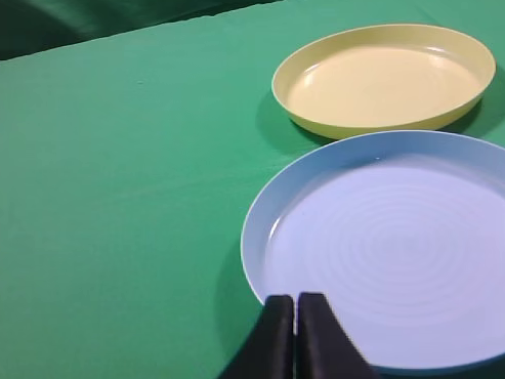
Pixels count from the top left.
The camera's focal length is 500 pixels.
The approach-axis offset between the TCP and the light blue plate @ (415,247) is 18.3 centimeters.
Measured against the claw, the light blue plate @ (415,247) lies right.
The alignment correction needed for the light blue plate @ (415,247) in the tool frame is 7.6 centimeters right and 6.9 centimeters down.
